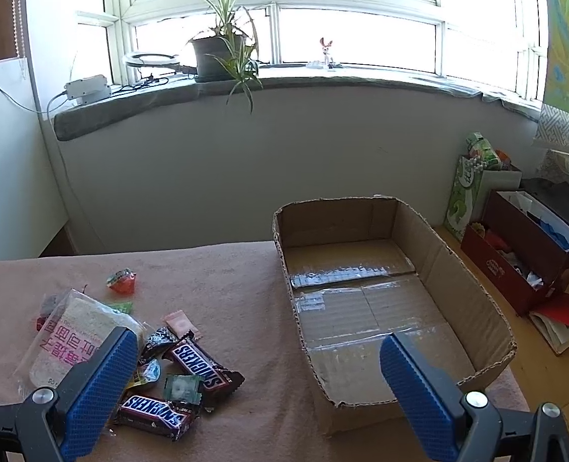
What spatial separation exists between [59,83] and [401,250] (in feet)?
3.277

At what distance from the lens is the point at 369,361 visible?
0.251 meters

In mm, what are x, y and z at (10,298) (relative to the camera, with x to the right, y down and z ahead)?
(-398, 95, 312)

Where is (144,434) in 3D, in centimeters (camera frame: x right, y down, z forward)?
(-10.9, 16.4, 19.0)

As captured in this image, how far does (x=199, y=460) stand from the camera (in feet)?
0.579

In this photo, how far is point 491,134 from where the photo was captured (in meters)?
0.779

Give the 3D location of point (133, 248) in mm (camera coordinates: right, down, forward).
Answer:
(-448, 50, 844)

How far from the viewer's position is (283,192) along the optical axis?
0.815 metres

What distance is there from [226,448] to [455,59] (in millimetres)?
1890

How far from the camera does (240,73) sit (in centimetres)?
53.5

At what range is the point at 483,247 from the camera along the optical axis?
0.717 metres

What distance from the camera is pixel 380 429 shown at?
0.198 meters

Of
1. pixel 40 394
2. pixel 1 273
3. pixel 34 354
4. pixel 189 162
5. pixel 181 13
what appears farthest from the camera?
pixel 181 13

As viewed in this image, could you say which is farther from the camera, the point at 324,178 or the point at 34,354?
the point at 324,178

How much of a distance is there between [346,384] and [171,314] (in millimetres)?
195

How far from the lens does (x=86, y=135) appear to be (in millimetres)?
662

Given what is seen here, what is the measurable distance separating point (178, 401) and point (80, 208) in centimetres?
77.3

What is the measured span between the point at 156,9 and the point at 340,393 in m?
1.570

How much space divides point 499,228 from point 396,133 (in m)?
0.390

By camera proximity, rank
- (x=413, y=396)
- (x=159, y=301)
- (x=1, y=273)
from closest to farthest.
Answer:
(x=413, y=396) → (x=159, y=301) → (x=1, y=273)

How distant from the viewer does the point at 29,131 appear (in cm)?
57.9

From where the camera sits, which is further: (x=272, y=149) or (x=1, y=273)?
(x=272, y=149)

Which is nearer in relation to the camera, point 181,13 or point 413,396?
point 413,396
